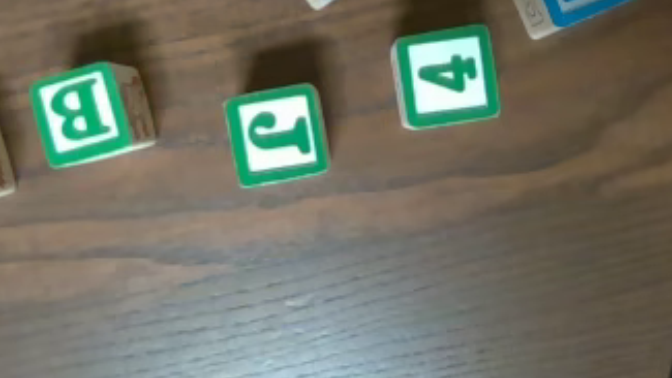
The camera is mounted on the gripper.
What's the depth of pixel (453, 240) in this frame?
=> It's about 252 mm away.
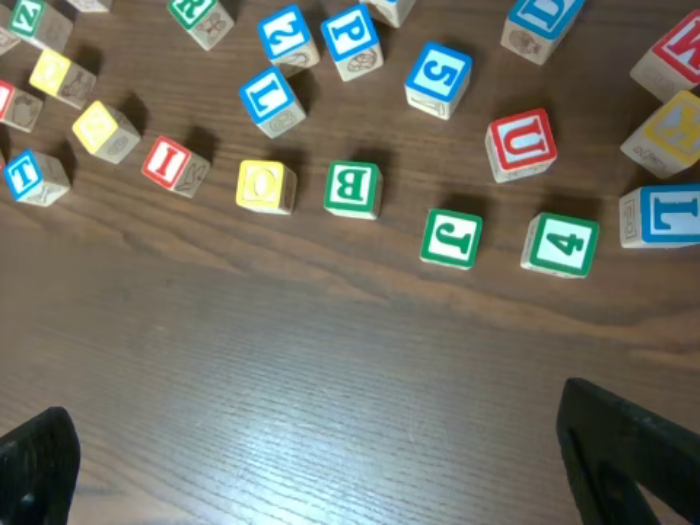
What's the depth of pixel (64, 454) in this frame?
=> It's about 86 mm away.
